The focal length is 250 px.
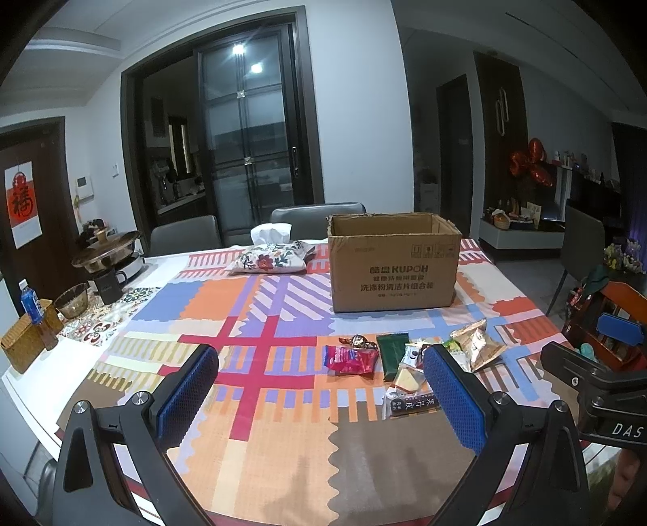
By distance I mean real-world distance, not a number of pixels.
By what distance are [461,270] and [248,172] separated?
5.014 ft

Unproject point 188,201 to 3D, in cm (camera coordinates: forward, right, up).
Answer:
(244.2, -149.2, 82.9)

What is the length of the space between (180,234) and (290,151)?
0.94 meters

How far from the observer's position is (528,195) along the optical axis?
2.02 m

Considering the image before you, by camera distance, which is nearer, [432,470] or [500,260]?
[432,470]

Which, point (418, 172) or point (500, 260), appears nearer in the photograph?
point (500, 260)

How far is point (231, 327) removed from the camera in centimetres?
45.4

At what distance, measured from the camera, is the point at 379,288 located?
434 mm

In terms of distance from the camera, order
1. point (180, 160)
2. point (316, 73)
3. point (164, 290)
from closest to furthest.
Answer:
point (164, 290) → point (316, 73) → point (180, 160)

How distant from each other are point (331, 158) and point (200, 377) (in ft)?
5.15

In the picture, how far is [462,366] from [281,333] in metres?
0.30

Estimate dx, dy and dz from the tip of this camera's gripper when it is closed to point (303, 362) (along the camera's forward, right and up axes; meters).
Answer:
(0.230, -0.026, -0.098)

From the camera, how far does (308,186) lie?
5.272 feet

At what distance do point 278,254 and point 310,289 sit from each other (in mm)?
140

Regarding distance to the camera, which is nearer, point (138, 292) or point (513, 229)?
point (138, 292)

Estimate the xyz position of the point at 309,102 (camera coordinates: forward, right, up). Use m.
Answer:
(1.281, -0.072, 1.071)

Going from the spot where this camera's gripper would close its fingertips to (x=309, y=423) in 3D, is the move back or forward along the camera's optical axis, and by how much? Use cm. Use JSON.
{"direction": "forward", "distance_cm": 13.4}

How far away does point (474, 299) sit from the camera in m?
0.45

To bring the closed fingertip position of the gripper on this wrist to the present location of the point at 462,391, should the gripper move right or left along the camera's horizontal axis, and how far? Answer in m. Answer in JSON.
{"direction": "right", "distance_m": 0.050}

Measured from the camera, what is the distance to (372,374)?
0.33 meters

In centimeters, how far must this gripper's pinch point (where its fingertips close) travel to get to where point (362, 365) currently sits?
21.3

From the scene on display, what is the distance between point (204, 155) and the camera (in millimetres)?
1535

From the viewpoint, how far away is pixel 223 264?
0.74 meters

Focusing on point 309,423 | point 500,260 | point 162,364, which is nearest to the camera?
point 309,423

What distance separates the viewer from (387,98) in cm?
124.1

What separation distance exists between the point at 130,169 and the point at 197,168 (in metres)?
2.19

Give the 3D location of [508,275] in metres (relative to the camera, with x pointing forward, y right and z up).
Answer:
(1.891, 1.793, -0.001)
